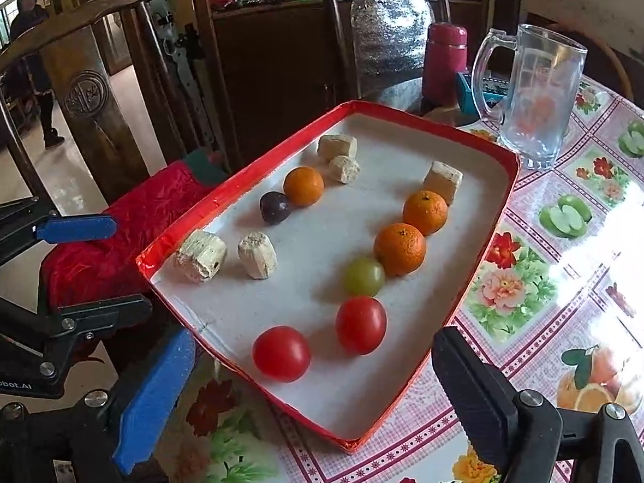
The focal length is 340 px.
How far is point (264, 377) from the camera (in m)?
0.188
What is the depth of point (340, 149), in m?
0.313
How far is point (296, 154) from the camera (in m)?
0.332
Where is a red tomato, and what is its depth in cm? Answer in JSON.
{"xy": [282, 355], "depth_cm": 17.2}
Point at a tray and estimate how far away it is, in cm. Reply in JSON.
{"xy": [346, 394], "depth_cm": 17.7}
